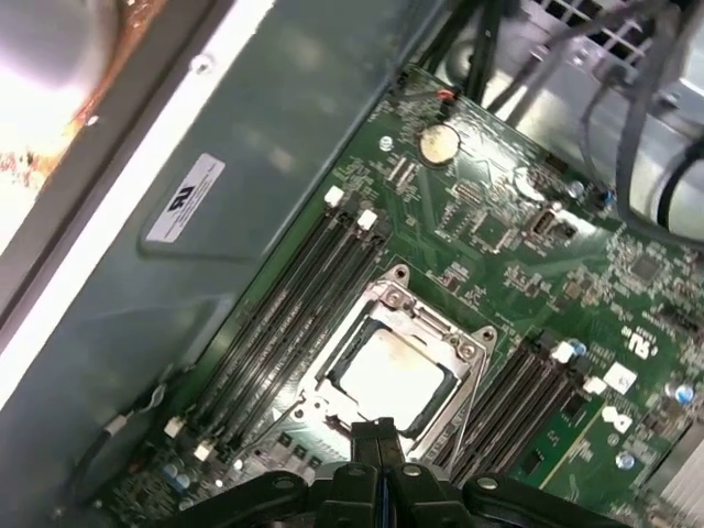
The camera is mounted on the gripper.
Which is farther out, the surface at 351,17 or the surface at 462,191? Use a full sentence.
Between the surface at 351,17 and the surface at 462,191, the greater distance from the camera belongs to the surface at 462,191.
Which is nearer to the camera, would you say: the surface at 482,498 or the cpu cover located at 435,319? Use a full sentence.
Out of the surface at 482,498 and the cpu cover located at 435,319, closest to the camera is the surface at 482,498.
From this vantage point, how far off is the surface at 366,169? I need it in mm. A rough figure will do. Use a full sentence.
Measured from the camera, the surface at 366,169 is 235 mm away.
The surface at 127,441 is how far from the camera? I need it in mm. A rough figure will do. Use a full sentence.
From the viewpoint of this photo, the surface at 127,441 is 225 mm away.
